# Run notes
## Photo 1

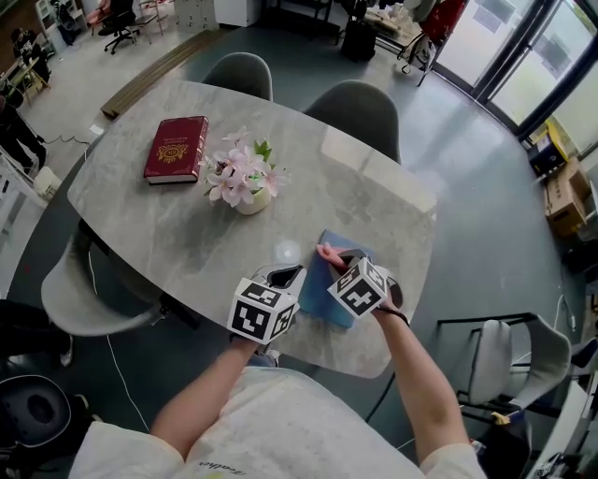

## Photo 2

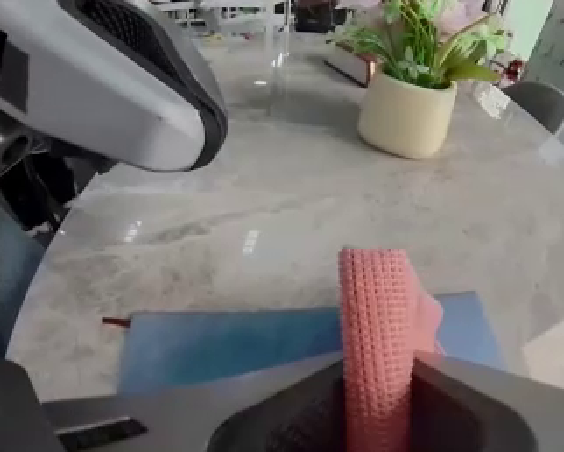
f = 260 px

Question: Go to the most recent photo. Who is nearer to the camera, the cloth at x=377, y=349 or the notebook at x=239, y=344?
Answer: The cloth

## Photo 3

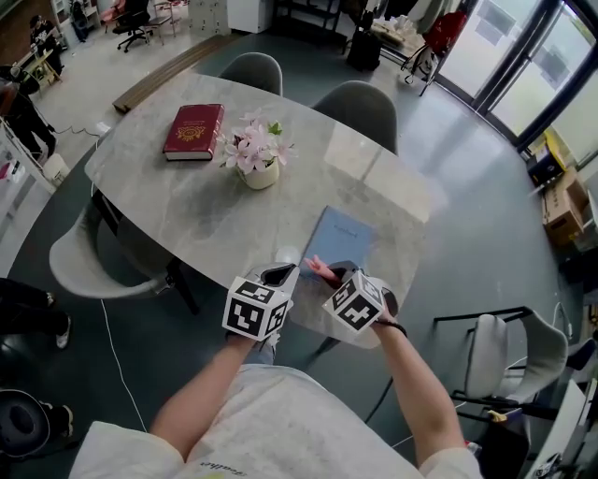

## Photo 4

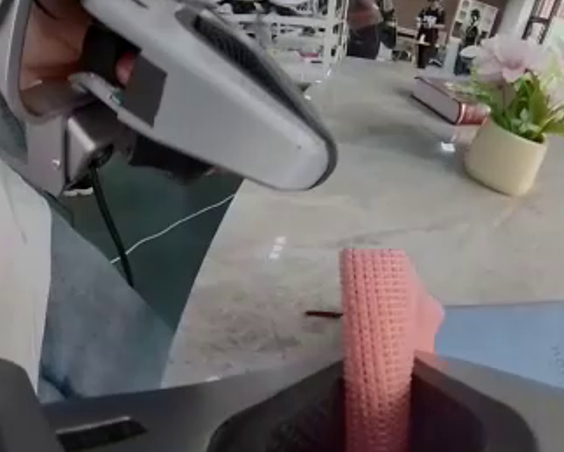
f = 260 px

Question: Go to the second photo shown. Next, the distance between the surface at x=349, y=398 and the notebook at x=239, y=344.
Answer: 81 millimetres

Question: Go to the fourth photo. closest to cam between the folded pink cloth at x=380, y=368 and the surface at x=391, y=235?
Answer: The folded pink cloth at x=380, y=368

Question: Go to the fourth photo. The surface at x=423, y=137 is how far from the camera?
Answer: 362 millimetres

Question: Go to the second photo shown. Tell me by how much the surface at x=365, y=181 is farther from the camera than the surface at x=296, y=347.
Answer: 97 millimetres

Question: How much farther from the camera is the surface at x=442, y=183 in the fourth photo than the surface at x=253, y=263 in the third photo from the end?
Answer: 93 millimetres

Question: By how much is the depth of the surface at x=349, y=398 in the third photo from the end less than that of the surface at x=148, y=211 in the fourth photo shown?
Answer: 1414 millimetres

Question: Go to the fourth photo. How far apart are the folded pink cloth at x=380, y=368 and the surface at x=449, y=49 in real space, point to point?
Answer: 5787 millimetres

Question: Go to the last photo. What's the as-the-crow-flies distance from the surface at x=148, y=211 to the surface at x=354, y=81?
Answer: 1309 millimetres

